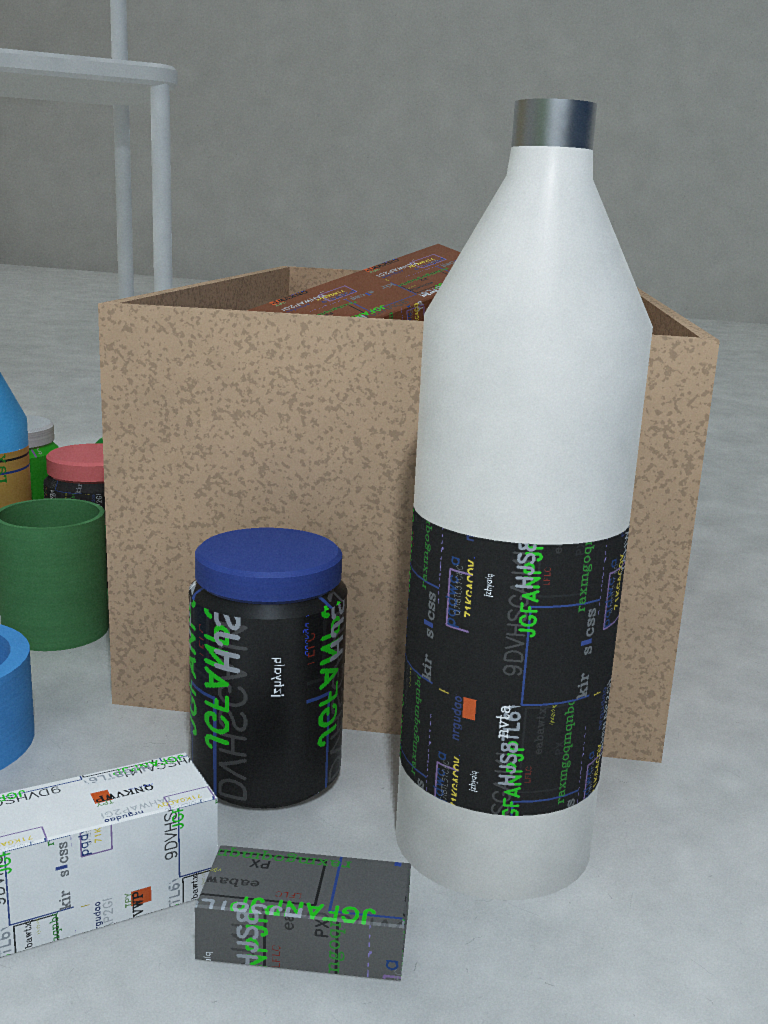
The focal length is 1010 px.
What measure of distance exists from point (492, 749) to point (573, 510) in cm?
10.2

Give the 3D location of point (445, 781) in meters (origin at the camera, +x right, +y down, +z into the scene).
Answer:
(0.025, 0.110, 0.413)

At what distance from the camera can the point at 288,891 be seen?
0.380 meters

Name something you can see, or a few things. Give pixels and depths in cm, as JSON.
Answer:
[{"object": "box", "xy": [304, 912], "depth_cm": 37.0}, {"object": "jar", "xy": [267, 665], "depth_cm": 44.7}]

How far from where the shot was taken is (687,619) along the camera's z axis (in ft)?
2.379

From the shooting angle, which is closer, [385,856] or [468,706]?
[468,706]

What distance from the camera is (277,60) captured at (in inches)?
131.79

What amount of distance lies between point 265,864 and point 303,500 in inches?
7.41

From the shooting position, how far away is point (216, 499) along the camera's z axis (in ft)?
1.718

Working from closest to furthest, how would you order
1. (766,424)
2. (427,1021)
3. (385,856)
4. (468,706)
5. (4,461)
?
1. (427,1021)
2. (468,706)
3. (385,856)
4. (4,461)
5. (766,424)

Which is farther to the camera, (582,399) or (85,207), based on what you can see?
(85,207)

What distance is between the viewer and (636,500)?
0.494 metres

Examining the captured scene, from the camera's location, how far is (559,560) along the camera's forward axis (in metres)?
0.377

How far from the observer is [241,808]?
1.554 ft

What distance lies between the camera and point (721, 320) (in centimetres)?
301.5

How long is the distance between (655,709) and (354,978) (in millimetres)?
224

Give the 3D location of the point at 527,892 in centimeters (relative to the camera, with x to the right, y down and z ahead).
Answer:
(5.9, 15.7, 41.9)

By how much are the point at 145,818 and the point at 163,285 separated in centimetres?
128.9
